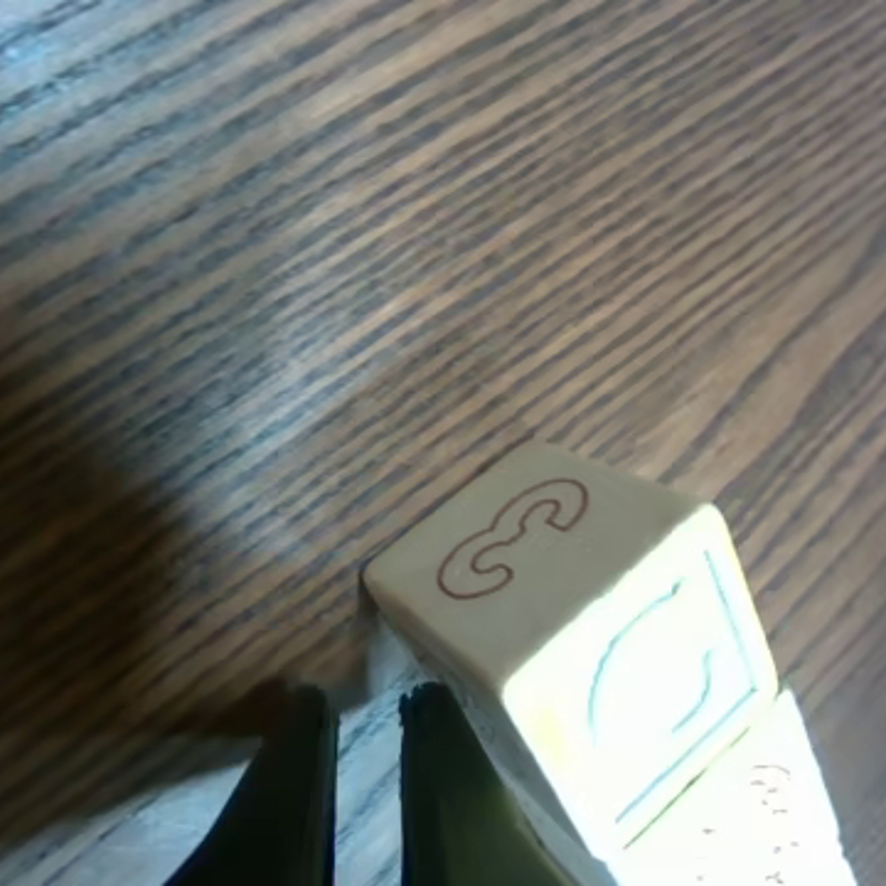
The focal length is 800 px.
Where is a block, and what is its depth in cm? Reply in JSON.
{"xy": [562, 594], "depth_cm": 7.9}
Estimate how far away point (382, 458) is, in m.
0.096
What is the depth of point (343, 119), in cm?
8.5
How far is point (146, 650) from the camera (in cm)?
8.9
